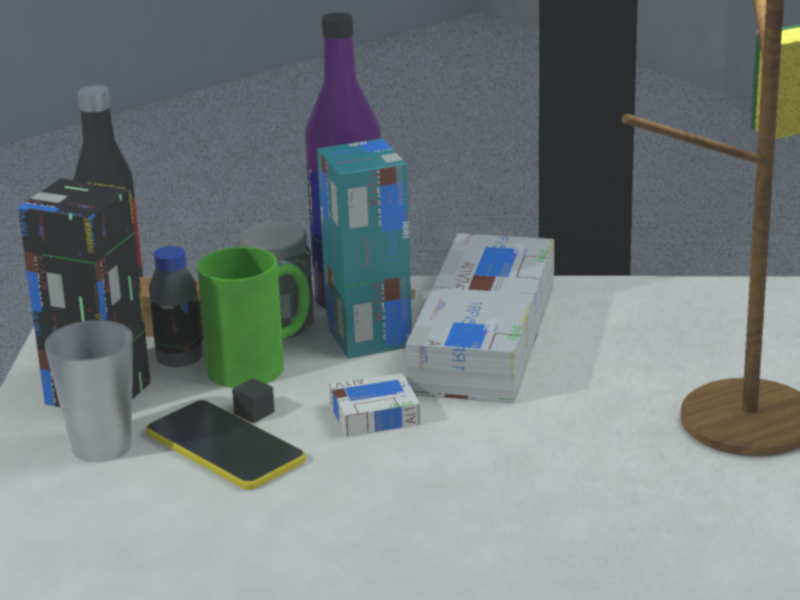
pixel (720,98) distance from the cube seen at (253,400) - 11.2ft
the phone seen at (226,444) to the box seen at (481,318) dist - 0.9ft
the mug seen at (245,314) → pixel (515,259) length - 1.0ft
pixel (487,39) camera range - 17.6ft
